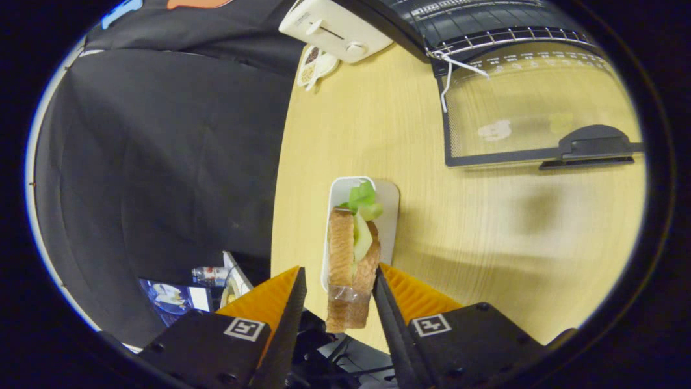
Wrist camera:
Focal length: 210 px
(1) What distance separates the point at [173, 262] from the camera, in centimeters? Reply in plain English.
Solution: From the lens, the point at [173, 262] is about 71 centimeters away.
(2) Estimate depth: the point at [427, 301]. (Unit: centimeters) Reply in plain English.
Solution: The point at [427, 301] has a depth from the camera of 9 centimeters.
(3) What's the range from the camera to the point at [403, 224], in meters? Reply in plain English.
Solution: The point at [403, 224] is at a depth of 0.22 meters.
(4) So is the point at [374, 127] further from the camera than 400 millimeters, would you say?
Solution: nope
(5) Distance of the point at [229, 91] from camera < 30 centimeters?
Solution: nope
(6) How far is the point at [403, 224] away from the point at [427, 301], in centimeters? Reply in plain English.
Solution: The segment joining the point at [403, 224] and the point at [427, 301] has a length of 13 centimeters.
